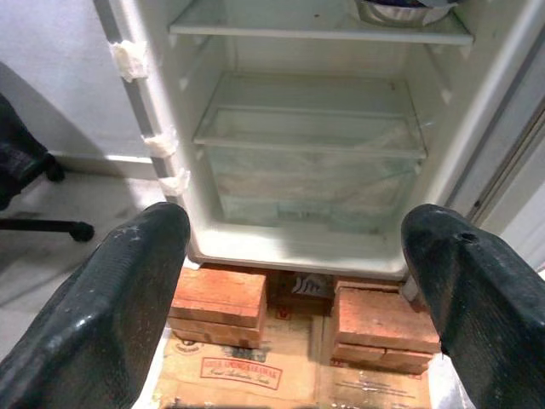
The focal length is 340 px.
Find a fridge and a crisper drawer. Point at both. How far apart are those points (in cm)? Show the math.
Fridge: at (273, 165), depth: about 60.2 cm
Crisper drawer: at (343, 191), depth: about 63.0 cm
Difference in the image plane: about 13.6 cm
Depth difference = 63.0 - 60.2 = 2.8 cm
Total distance = sqrt(difference in the image plane^2 + depth difference^2) = sqrt(13.6^2 + 2.8^2) = 13.9 cm
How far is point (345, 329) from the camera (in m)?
0.63
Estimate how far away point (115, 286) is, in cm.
6.0
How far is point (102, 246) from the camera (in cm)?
6.8
